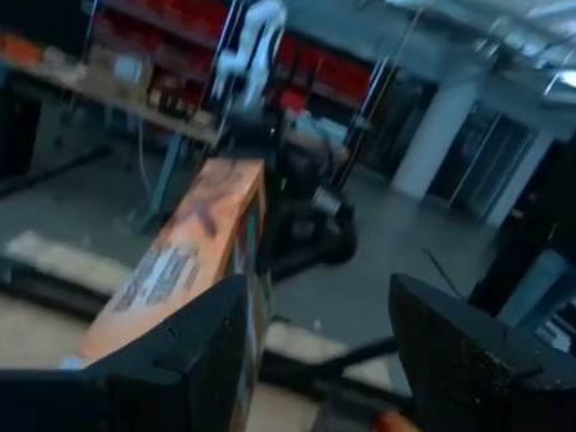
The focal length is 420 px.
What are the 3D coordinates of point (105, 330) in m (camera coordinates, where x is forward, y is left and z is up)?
(0.210, 0.093, -0.058)

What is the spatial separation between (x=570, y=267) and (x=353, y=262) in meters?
1.716

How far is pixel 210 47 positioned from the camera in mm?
3889

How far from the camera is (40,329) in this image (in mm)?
604

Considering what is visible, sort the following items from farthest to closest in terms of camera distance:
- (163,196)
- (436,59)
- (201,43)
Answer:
(436,59) → (201,43) → (163,196)

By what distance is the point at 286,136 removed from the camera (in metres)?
0.541

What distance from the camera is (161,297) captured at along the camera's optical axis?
23.1cm

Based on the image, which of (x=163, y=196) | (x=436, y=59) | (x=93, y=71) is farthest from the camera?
(x=436, y=59)

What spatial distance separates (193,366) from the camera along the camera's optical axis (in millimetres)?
61

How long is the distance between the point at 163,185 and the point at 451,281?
3127 mm

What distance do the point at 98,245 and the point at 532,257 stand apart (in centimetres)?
245.0

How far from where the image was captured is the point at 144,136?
400.8cm

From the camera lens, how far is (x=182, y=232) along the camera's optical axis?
0.961 feet

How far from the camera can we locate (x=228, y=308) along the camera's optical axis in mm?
82

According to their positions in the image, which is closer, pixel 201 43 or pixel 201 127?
pixel 201 127

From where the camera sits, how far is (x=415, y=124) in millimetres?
5421

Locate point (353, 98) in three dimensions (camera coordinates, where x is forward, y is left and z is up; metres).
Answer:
(4.538, -0.711, 1.268)

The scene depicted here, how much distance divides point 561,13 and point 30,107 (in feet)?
15.657

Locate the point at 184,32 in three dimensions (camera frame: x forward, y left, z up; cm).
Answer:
(383.6, 94.5, 167.7)

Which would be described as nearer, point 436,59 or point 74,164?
point 74,164

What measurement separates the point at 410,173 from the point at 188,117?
3.645 m

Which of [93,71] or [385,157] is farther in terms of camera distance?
[385,157]

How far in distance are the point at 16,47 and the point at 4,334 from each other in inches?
109.40
